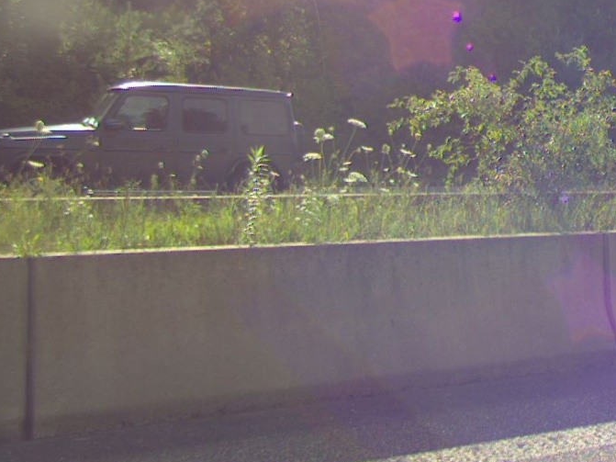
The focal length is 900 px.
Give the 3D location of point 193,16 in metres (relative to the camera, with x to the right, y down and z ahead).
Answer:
(-3.45, -6.42, 29.24)

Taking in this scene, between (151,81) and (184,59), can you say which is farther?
(184,59)

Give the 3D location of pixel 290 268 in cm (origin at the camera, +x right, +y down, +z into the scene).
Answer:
(-8, 21, 544)

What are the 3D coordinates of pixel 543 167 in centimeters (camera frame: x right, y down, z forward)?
(190, -48, 721)

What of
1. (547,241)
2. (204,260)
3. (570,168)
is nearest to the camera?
(204,260)

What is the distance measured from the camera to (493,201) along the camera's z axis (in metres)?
6.97

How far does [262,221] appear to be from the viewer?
6081mm

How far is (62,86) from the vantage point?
27292 mm

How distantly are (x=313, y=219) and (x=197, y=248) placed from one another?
91 centimetres

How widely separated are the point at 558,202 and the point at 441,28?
930 inches

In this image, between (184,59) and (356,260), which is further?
(184,59)

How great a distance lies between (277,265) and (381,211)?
1364 mm

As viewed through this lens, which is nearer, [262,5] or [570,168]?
[570,168]

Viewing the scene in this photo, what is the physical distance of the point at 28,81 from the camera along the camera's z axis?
27.2m

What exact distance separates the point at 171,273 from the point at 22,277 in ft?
2.28

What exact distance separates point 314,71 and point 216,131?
14.3 meters

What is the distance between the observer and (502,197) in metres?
7.24

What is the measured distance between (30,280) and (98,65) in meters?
23.2

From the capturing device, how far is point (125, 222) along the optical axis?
601 cm

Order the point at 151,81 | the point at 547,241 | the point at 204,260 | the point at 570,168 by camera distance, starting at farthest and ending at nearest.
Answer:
the point at 151,81
the point at 570,168
the point at 547,241
the point at 204,260

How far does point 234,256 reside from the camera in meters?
5.34

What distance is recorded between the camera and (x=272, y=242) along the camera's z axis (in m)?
5.42

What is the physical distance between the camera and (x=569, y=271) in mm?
5963
